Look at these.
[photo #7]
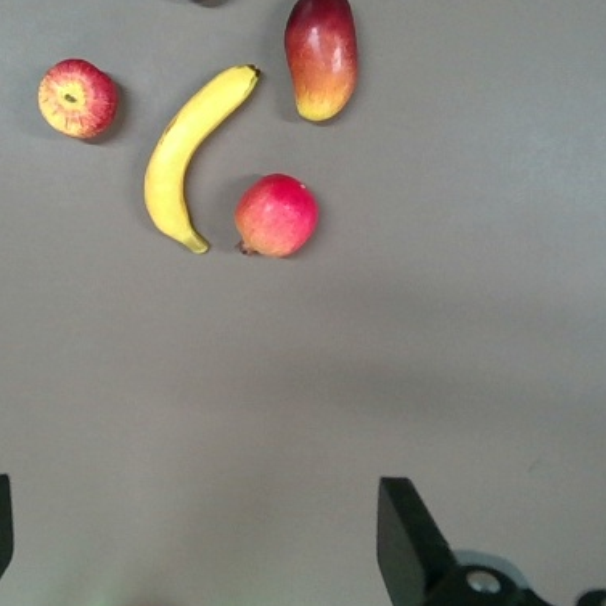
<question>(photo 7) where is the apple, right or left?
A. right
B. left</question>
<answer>B. left</answer>
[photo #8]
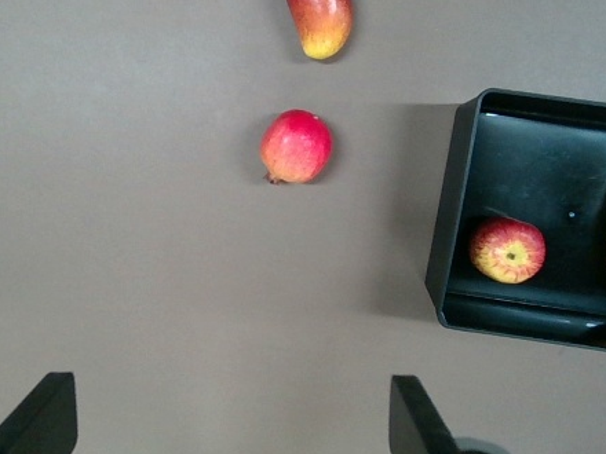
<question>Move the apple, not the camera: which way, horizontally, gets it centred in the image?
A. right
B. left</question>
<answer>B. left</answer>
